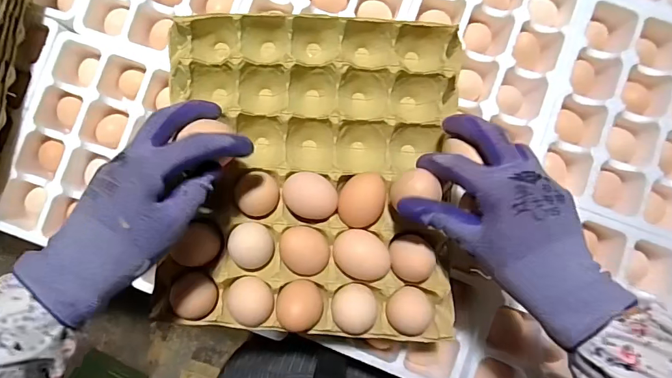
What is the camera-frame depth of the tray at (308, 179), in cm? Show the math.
Opposite edges: (312, 14), (312, 335)
True span across the view ≈ 30.9 cm
Span in the image = 335 − 14 = 321 px
Focal length ≈ 410 px
Depth = focal length × true span ÷ span in the image = 410 × 30.9 ÷ 321 = 39.5 cm
